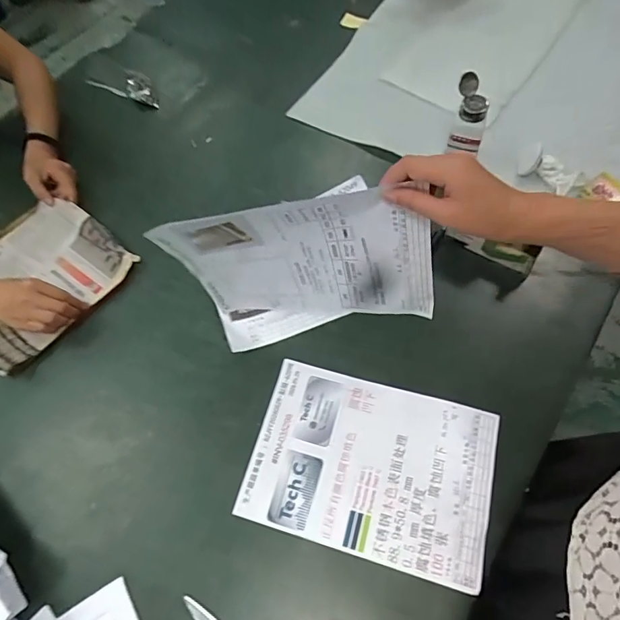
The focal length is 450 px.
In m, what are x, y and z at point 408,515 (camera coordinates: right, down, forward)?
(0.118, 0.246, 0.536)

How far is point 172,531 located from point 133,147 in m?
0.65

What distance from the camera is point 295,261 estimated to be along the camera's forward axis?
53.6 cm

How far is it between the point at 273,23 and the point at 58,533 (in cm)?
97.8

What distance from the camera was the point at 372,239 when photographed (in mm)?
484

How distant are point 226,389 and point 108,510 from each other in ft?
0.66

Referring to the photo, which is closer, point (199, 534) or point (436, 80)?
point (199, 534)

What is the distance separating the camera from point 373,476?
0.56 metres

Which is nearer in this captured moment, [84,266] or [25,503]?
[25,503]

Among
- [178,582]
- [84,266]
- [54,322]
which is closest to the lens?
[178,582]

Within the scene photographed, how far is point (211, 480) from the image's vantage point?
57.1 centimetres

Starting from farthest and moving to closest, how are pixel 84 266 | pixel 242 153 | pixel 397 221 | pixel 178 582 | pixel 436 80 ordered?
pixel 436 80 → pixel 242 153 → pixel 84 266 → pixel 178 582 → pixel 397 221

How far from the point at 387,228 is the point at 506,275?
0.29 meters

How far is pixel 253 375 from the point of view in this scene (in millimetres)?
626

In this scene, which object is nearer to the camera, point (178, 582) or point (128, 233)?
point (178, 582)

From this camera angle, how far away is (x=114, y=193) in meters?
0.81

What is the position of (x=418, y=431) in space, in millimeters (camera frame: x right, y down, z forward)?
(140, 157, 580)

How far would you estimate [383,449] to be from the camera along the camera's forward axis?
0.57 metres

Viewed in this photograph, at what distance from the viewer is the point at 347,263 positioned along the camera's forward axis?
524 mm

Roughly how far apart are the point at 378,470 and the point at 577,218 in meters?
0.36

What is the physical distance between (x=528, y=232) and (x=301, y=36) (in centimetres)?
78.4

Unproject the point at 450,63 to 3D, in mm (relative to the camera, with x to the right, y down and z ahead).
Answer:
(294, -517, 937)

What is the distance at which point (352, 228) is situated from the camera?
0.48 metres
